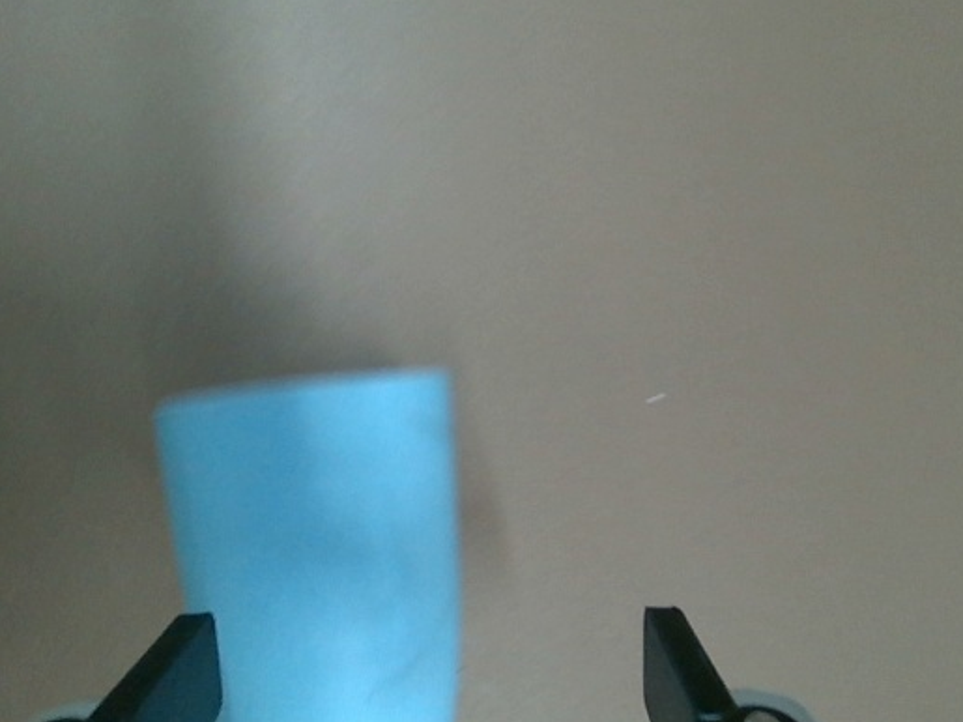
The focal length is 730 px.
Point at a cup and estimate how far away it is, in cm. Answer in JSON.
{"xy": [309, 487], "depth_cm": 18.6}
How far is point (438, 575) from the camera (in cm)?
21.3
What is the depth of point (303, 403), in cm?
18.5
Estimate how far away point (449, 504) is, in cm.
22.4
